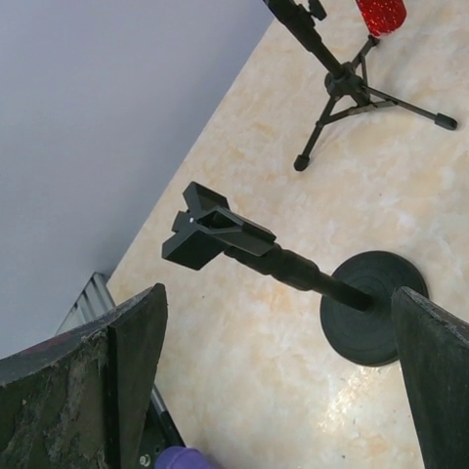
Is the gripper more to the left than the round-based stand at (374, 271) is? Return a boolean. true
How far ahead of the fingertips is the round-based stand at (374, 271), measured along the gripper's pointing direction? roughly 6.2 in
